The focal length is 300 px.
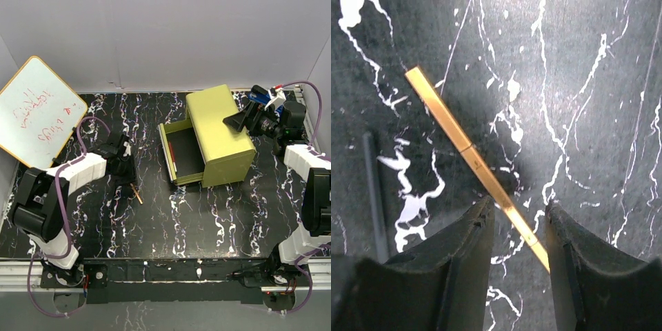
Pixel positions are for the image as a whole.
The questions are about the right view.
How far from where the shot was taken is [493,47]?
0.409ft

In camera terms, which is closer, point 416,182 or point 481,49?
point 481,49

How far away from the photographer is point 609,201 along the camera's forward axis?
0.585ft

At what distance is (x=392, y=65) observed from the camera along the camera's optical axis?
0.121 m

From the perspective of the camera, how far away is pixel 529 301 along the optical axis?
0.206 m

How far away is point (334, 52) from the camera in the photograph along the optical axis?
0.378 feet

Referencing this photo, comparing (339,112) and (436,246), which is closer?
(436,246)

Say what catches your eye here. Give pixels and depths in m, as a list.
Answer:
- brown-orange stick [463, 142]: 0.140 m

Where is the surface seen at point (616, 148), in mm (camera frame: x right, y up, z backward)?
(67, 9, -161)

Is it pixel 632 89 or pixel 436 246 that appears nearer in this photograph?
pixel 436 246

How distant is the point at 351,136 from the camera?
131mm

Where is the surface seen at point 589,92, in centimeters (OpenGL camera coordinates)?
(4.5, 3.6, -14.2)

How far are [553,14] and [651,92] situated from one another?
0.222ft

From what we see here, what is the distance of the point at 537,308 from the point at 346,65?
0.190 meters

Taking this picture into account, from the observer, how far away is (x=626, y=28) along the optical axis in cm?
13.1

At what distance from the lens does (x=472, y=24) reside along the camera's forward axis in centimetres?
11.9

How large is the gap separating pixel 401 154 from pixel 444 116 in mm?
27

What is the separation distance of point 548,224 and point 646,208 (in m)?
0.097
